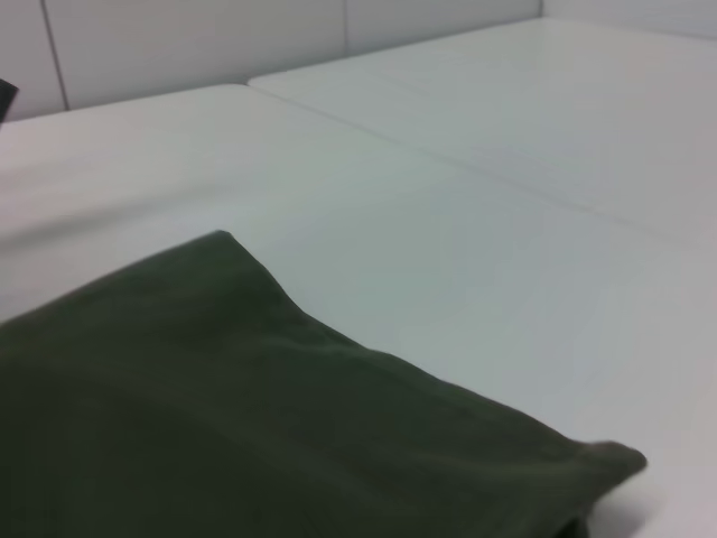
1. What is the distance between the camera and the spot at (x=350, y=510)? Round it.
About 25 centimetres.
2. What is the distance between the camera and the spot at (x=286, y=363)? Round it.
About 32 centimetres.
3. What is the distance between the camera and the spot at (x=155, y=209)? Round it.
About 53 centimetres.
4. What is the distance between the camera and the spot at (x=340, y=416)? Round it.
About 29 centimetres.
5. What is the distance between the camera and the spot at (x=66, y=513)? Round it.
About 25 centimetres.
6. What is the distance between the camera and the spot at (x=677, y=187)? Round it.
About 52 centimetres.
